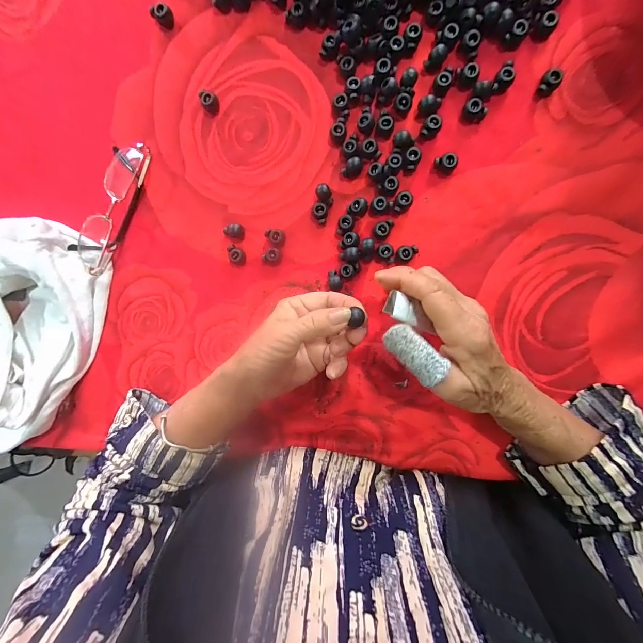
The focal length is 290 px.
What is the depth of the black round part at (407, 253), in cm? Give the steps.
Edges: (395, 252), (418, 252)
Physical size ≈ 2.0 cm
Size in pixels = 418 − 395 = 23 px
Distance from the camera = focal length × physical size ÷ size in pixels = 290 × 2.0 ÷ 23 = 25.2 cm
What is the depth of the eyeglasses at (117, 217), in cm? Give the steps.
Edges: (144, 144), (85, 267)
Physical size ≈ 13.3 cm
Size in pixels = √((144 − 85)² + (267 − 144)²) = 136 px
Distance from the camera = focal length × physical size ÷ size in pixels = 290 × 13.3 ÷ 136 = 28.4 cm
